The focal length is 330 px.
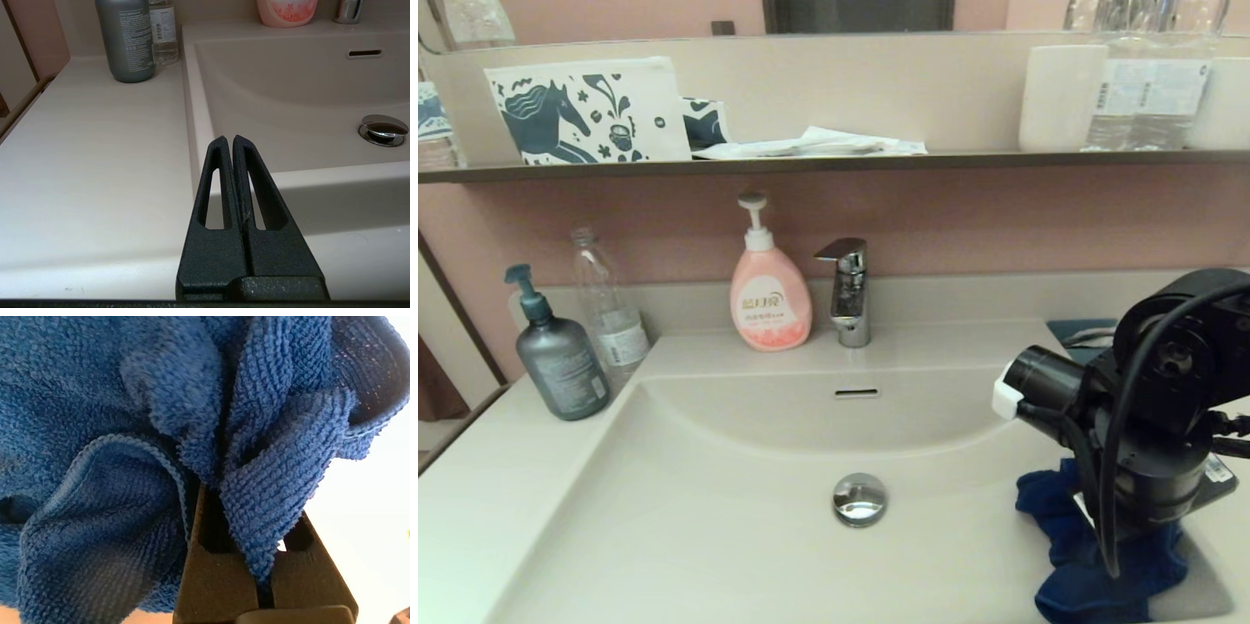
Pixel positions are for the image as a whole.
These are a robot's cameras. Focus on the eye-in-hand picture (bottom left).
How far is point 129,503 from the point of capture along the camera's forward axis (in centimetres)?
13.1

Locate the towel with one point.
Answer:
[103, 429]

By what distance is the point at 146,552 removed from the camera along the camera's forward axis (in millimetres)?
124

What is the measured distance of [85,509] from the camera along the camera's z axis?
0.418ft

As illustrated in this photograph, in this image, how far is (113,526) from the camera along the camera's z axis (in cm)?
12.6

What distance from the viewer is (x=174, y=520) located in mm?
130

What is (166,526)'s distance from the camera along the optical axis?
0.13 meters

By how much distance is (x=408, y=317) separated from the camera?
0.20 meters

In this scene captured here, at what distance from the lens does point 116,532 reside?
12.6 centimetres
